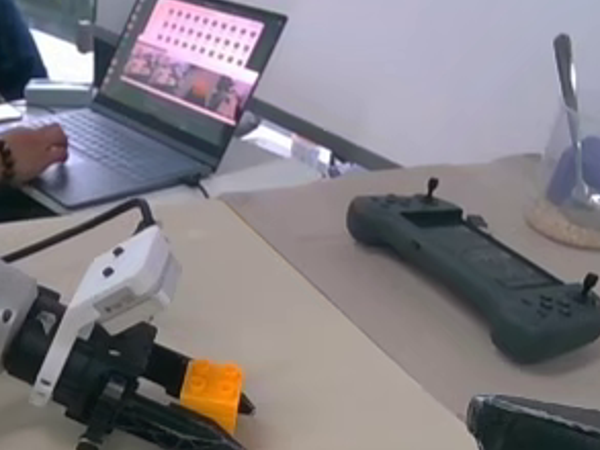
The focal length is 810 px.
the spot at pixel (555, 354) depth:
56.2 cm.
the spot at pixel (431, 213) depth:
68.6 cm.
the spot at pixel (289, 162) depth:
122.0 cm.
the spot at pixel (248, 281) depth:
60.6 cm.
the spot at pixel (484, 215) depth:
79.0 cm.
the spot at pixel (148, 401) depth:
40.7 cm.
